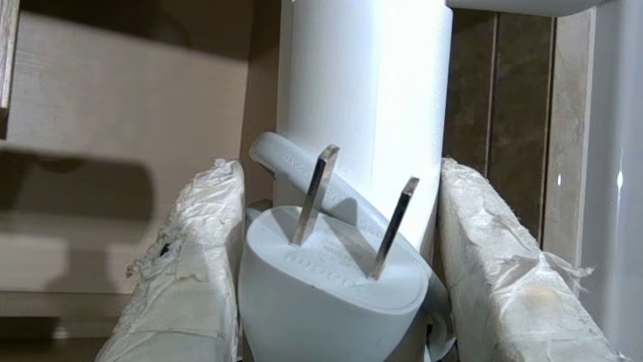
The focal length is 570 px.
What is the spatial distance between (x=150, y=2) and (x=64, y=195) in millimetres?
231

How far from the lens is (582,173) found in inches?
18.44

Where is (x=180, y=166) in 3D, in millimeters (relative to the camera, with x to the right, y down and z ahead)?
(-159, -16, 632)

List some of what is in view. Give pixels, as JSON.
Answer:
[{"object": "hair dryer", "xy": [362, 98]}]

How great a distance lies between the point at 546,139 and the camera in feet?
1.488

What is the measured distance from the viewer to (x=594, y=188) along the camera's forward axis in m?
0.460

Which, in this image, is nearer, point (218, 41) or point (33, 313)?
point (33, 313)

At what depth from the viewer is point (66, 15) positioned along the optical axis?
0.577 meters

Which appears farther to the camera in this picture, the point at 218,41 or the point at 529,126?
the point at 218,41

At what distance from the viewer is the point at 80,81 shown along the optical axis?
1.905 feet

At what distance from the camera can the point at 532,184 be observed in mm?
457

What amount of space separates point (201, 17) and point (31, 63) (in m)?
0.194

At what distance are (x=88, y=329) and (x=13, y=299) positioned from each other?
9.7 cm

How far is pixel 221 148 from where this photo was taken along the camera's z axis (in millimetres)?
659

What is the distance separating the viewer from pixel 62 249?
563mm

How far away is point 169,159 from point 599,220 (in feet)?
1.411

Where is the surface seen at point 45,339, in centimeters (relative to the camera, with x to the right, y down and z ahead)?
(-22.0, 12.7, 43.4)
